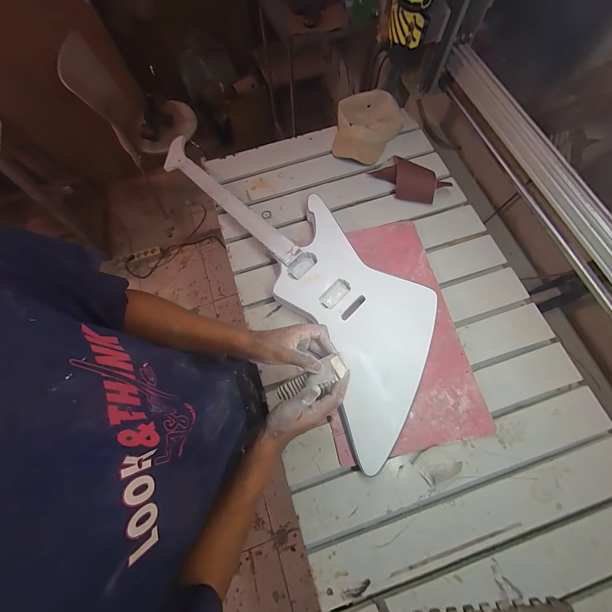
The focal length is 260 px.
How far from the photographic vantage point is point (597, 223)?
0.472 metres

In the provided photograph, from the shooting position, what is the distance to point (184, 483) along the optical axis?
313 millimetres

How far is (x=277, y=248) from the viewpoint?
0.647 meters

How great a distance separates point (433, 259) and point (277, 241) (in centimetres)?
41.0

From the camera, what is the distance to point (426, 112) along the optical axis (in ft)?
2.972

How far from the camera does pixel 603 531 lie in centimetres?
49.0

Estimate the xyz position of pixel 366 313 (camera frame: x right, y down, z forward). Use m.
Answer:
(0.139, 0.018, 0.595)

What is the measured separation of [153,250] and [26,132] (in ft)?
2.845

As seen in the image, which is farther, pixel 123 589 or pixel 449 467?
pixel 449 467

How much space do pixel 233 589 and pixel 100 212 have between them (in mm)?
2155

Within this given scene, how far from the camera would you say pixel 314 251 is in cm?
65.6

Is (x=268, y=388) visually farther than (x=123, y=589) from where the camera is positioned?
Yes

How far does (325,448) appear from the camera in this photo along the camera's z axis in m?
0.559

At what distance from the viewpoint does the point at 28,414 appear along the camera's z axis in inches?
7.02

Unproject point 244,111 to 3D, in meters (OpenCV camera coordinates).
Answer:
(-0.374, -1.180, 1.582)

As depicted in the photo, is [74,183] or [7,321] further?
[74,183]

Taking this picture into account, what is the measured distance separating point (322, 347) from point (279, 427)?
0.437 feet

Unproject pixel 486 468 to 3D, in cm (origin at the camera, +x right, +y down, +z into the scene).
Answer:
(37.0, 33.4, 53.5)

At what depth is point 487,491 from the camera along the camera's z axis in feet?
1.714

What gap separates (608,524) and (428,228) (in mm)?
711

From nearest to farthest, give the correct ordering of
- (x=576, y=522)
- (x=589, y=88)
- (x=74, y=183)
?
(x=576, y=522) → (x=589, y=88) → (x=74, y=183)

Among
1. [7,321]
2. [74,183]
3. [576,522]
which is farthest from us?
[74,183]

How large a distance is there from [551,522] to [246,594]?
122.3 centimetres
